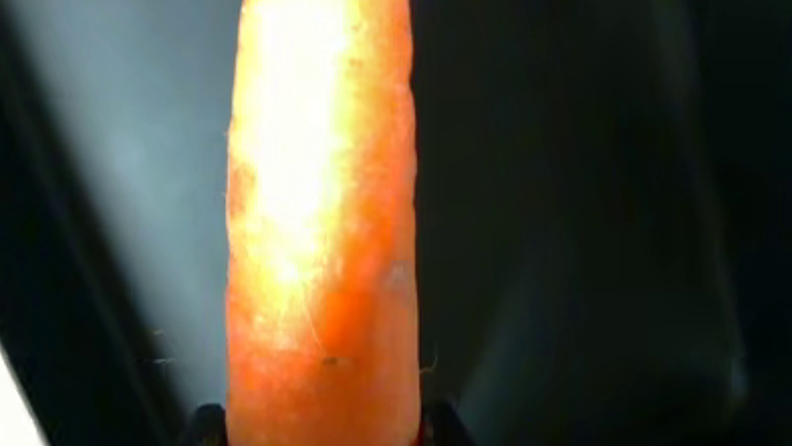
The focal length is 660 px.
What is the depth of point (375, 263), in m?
0.074
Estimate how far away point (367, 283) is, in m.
0.073
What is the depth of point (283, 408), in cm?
7.3
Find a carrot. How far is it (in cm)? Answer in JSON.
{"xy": [323, 362], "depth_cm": 7.2}
